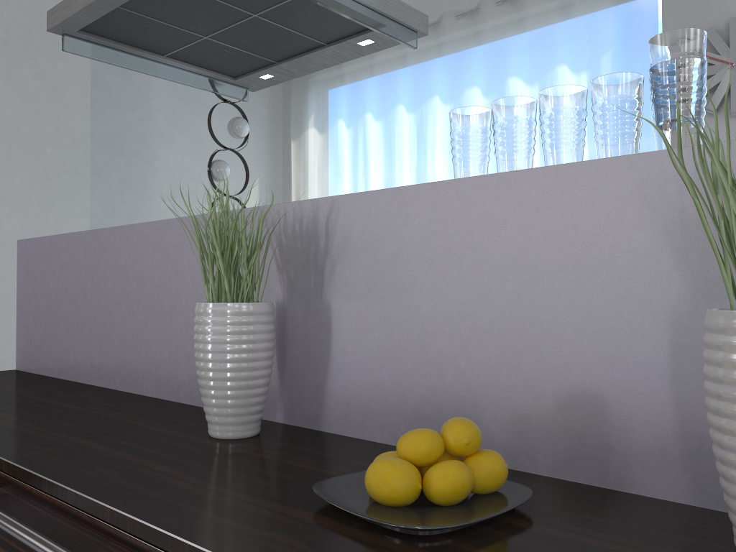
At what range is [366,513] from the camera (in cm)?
71

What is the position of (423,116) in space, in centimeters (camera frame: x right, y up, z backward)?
(41, 119, -473)

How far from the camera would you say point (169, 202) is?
4.97 m

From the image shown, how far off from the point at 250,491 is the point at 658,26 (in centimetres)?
377

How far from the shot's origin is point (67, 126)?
353 centimetres

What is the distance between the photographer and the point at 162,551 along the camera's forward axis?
2.33ft

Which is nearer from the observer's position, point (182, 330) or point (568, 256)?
point (568, 256)

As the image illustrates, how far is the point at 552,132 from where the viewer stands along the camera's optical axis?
0.94 m

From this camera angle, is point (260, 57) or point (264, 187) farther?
point (264, 187)

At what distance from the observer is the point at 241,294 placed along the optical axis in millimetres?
1140

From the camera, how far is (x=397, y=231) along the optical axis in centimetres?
110

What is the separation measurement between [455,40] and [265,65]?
2.34 m

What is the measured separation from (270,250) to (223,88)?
1.67 meters

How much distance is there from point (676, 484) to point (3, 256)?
3369mm

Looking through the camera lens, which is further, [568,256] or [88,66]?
[88,66]

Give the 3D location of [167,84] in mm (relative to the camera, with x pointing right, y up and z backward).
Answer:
(-1568, 1495, -4975)

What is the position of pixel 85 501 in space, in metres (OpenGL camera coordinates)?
(-0.37, -0.29, -0.83)

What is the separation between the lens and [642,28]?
3.67 metres

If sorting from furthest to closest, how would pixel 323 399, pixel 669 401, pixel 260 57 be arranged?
pixel 260 57
pixel 323 399
pixel 669 401

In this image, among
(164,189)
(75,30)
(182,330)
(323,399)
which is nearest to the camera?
(323,399)

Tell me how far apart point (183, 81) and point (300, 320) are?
1725mm

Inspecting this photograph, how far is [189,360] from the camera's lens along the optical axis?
1.51 metres

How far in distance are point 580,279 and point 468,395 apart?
256 millimetres
